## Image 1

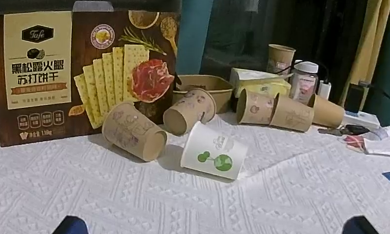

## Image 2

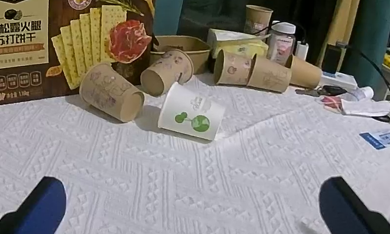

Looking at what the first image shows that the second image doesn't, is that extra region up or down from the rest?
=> up
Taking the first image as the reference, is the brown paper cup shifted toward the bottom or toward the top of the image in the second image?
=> toward the top
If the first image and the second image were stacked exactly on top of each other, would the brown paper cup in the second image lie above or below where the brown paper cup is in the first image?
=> above
